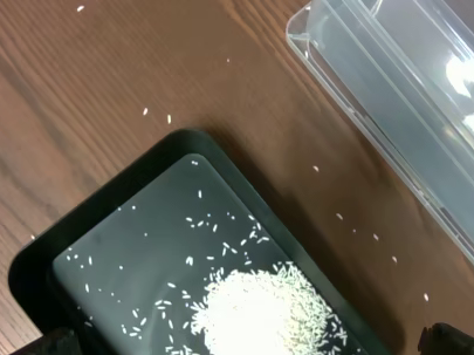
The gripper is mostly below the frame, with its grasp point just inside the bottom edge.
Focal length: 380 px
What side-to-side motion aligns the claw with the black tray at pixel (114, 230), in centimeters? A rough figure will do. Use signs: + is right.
-11
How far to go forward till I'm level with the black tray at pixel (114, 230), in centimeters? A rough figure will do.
21
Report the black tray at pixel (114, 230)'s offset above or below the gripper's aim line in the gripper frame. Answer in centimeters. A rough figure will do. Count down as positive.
8
